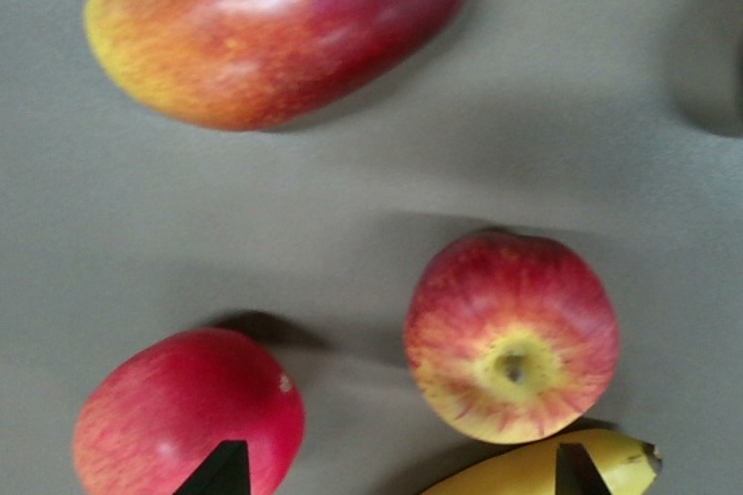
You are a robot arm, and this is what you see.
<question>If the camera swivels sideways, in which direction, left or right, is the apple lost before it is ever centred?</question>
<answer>left</answer>
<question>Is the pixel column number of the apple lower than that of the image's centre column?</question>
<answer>no</answer>
